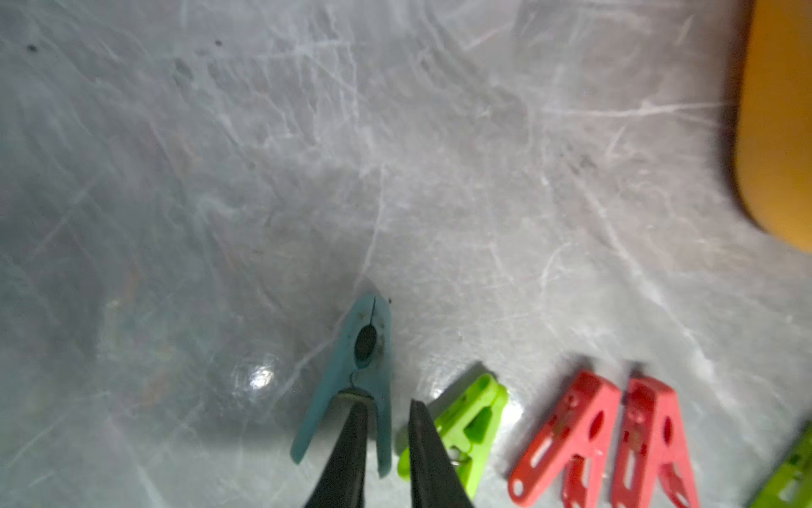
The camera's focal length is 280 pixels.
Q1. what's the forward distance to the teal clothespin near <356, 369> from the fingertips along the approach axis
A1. 11 millimeters

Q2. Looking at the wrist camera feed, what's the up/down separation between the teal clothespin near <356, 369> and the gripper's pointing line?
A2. up 8 millimeters

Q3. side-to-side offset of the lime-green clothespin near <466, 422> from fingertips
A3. right 26 millimeters

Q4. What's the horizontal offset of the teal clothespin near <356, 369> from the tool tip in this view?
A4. left 13 millimeters

